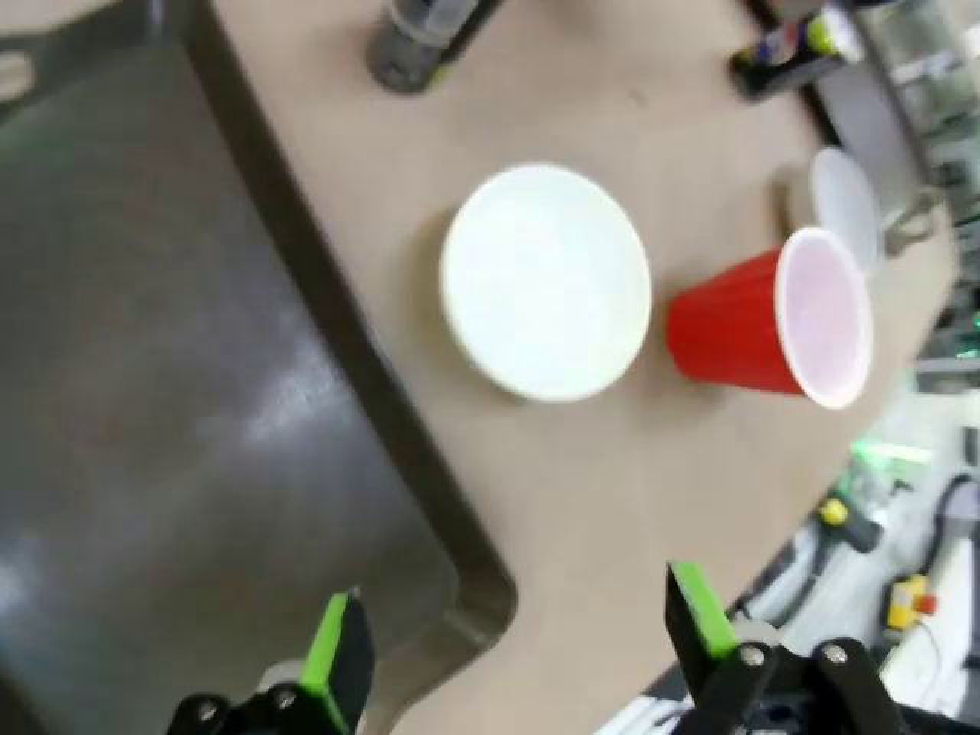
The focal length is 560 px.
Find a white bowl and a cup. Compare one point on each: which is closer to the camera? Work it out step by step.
White bowl: at (542, 268), depth: about 28.3 cm
Cup: at (777, 325), depth: about 25.0 cm
Comparison: 25.0 < 28.3
Closer to the camera: cup
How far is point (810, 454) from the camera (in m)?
0.42
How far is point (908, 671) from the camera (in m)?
0.68
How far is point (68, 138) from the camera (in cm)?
20.2
